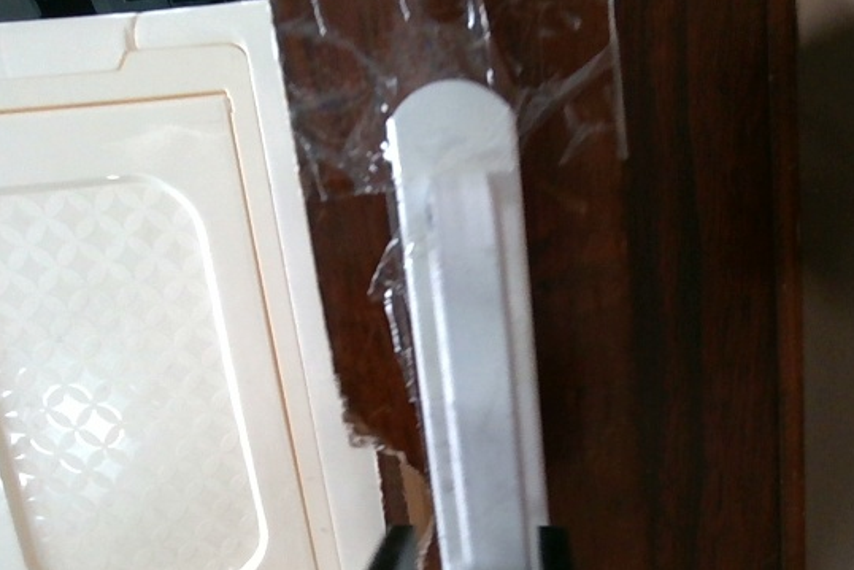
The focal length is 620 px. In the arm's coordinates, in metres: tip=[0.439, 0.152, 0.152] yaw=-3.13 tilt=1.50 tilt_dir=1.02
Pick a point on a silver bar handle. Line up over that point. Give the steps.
Silver bar handle: at (470, 369)
Spot straight below the gripper: (465, 528)
Error right in the image ≈ -0.027 m
Error up in the image ≈ 0.047 m
Image right, in the arm's axes = (cos(yaw), sin(yaw)) = (cos(-3.13), sin(-3.13)) = (-1.000, -0.012)
Image up, in the arm's axes = (-sin(yaw), cos(yaw)) = (0.012, -1.000)
Move = error right · image right + error up · image up = -0.027 · (-1.000, -0.012) + 0.047 · (0.012, -1.000) = (0.028, -0.047) m
New position = tip + move = (0.439, 0.152) + (0.028, -0.047) = (0.467, 0.105) m
Distance to move = √(0.028² + (-0.047)²) = 0.055 m
Lined up before the move (within 0.02 m)? 0.055 ≥ 0.02, so no
